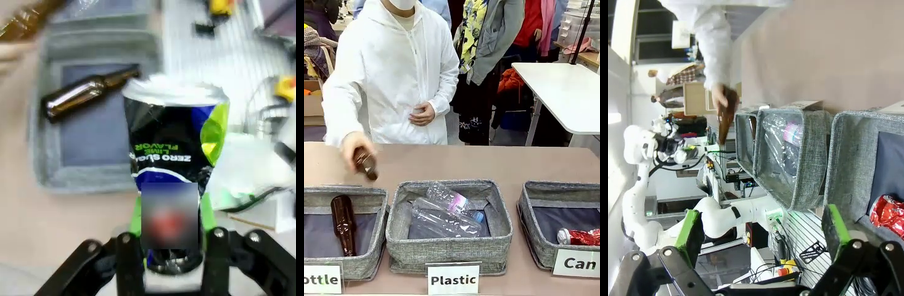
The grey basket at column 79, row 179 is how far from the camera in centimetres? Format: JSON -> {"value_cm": 38.8}
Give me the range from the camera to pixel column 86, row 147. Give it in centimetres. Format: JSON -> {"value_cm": 41.5}
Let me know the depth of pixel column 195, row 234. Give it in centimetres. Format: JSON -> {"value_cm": 12.2}
